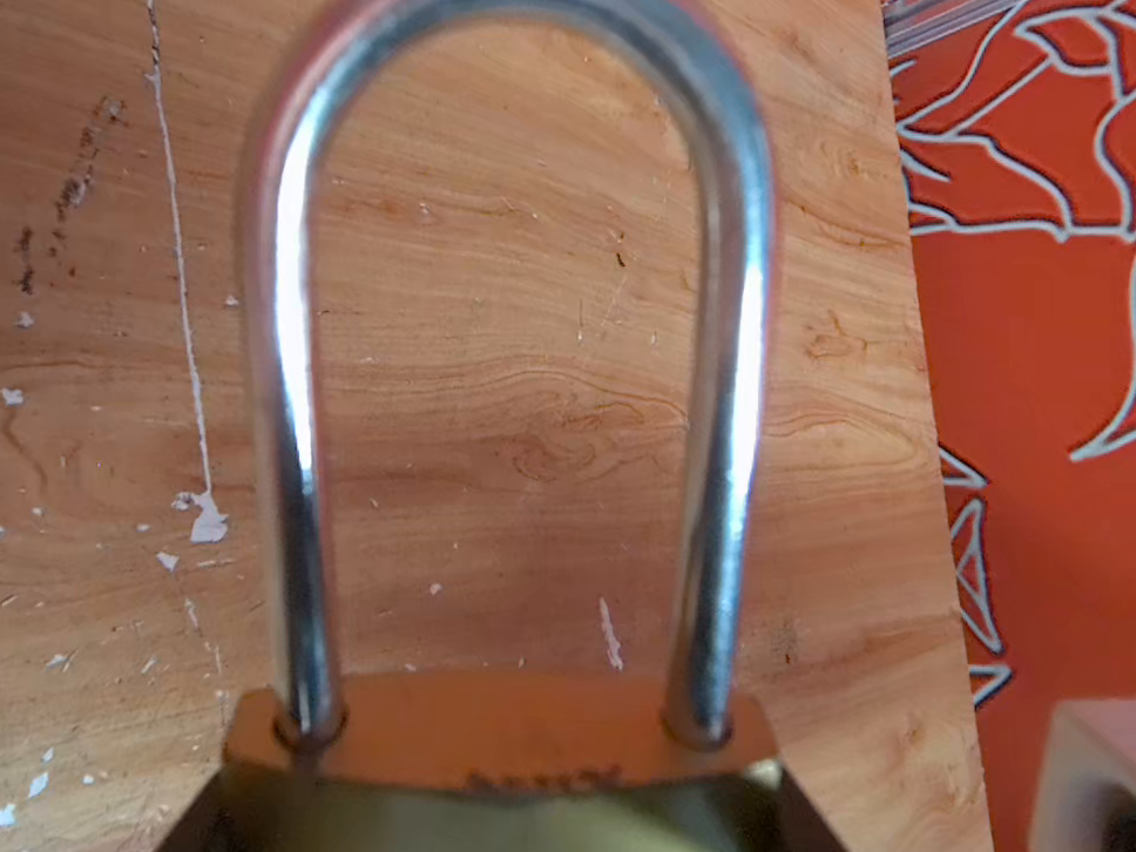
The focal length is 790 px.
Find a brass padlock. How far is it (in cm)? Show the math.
Location: (499, 834)
Edge pixels: (264, 508), (748, 508)
Size in pixels = 748 - 264 = 484 px
Actual size ≈ 4.8 cm
Depth = focal length × actual size / size in pixels = 790 × 4.8 / 484 = 7.8 cm
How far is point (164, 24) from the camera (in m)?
0.236
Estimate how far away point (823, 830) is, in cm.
7.7
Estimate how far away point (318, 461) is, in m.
0.080
